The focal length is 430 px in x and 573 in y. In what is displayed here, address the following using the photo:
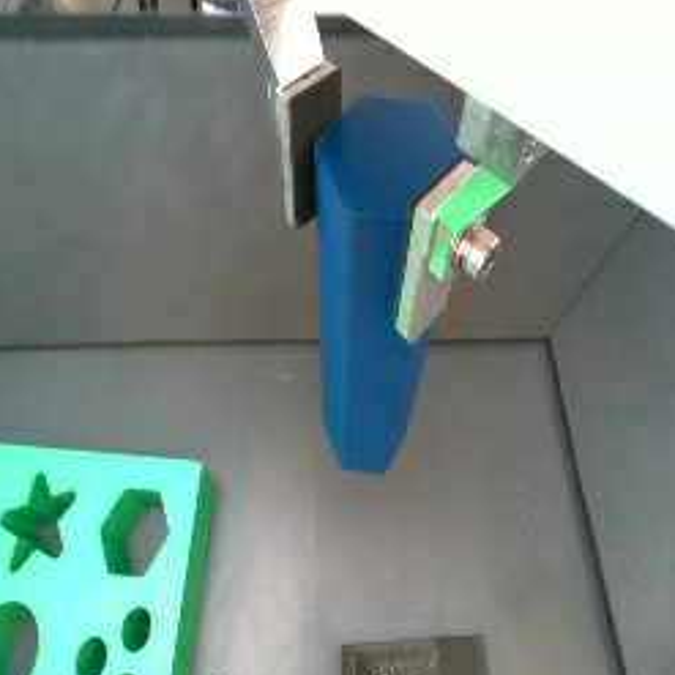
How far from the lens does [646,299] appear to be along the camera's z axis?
1.257 feet

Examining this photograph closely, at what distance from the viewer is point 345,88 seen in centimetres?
37.2

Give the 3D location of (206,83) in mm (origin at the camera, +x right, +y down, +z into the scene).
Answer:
(-113, -164, 367)

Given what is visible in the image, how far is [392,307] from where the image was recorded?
0.507 feet

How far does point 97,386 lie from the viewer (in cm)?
41.7

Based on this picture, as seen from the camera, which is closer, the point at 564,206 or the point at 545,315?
the point at 564,206

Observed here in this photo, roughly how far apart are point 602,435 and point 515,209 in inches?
6.85

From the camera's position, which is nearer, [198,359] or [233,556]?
[233,556]

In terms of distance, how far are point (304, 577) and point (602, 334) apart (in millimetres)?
323

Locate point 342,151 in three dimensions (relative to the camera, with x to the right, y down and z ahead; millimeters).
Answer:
(2, -47, 144)

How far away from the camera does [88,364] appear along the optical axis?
425 millimetres

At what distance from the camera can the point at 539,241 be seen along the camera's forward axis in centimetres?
41.4

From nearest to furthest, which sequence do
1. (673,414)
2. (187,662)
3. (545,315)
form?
(187,662) < (673,414) < (545,315)

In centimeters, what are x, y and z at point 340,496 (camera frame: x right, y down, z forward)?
(0.2, 10.8, 38.7)

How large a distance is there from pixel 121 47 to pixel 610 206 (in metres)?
0.453

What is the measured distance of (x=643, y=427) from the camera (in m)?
0.363

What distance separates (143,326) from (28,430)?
12.7 cm

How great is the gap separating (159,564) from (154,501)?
57 millimetres

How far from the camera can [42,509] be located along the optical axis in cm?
34.7

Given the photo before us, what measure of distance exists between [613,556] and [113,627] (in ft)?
1.299

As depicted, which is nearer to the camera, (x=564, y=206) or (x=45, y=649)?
(x=45, y=649)

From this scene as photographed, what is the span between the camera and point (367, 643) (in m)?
0.340

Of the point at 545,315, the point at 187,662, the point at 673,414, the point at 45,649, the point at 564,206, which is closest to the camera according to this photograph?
the point at 45,649
